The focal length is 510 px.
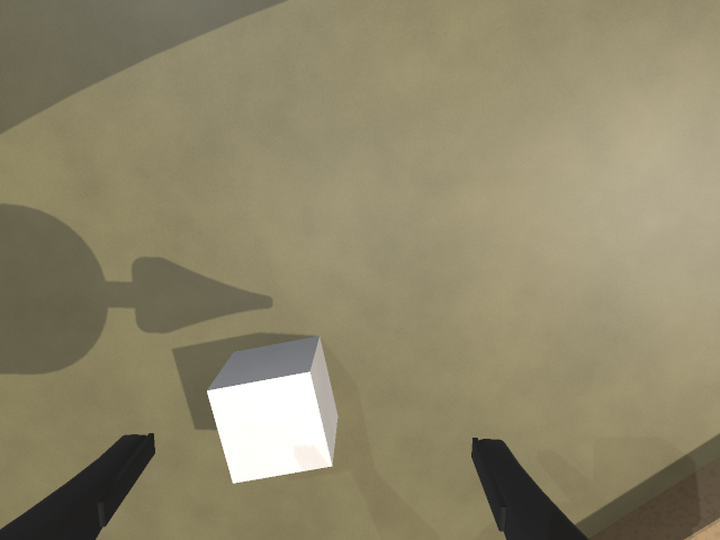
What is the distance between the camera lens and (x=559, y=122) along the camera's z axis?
0.225 m

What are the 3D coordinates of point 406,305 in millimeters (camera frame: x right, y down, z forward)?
(22, 17, 243)

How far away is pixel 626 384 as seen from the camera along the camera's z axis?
250mm

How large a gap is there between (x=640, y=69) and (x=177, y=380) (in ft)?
0.836

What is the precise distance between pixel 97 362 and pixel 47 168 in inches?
3.71

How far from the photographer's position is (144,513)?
0.269 meters

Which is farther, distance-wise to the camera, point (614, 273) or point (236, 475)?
point (614, 273)

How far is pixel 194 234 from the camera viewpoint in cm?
23.7

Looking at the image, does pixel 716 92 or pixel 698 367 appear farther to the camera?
pixel 698 367

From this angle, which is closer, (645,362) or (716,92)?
(716,92)

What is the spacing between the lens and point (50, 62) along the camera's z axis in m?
0.223

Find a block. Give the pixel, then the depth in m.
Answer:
[275,410], 0.209 m

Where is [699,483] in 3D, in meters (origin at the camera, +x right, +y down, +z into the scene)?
(0.167, 0.105, 0.252)

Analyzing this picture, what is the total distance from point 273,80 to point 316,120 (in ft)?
0.082

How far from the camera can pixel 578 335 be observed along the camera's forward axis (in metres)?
0.245

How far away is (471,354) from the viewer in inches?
9.76

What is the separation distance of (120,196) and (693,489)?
0.307m

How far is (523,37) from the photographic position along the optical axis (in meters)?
0.218
